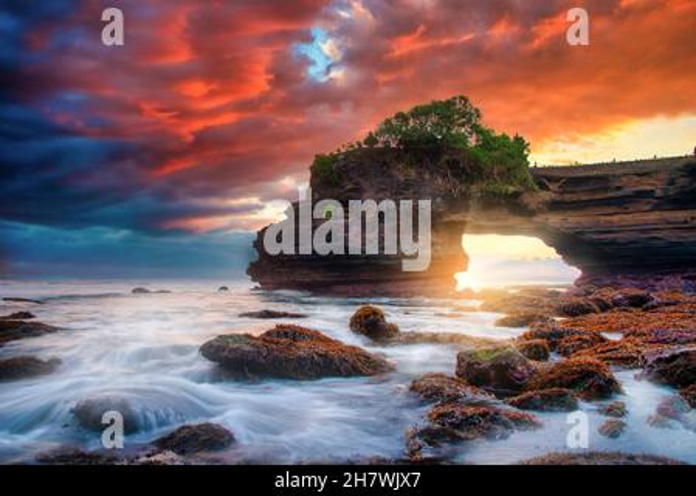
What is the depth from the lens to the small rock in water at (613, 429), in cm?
637.1
